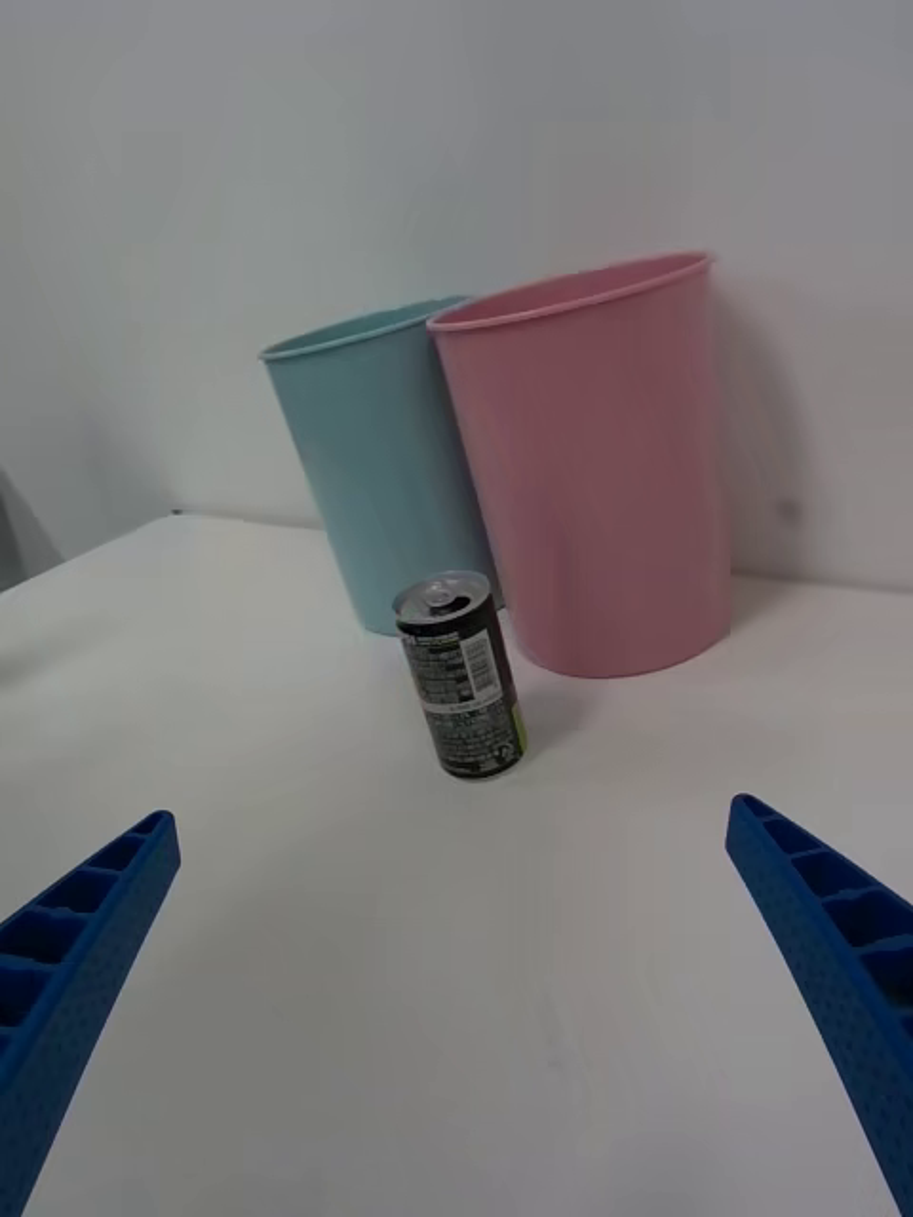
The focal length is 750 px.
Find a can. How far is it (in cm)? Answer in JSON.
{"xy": [455, 649], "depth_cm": 37.0}
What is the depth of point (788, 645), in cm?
44.9
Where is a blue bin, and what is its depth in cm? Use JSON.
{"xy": [375, 428], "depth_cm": 48.9}
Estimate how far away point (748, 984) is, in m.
0.271
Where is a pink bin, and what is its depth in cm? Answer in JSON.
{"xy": [590, 442], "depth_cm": 39.3}
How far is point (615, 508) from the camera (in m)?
0.410
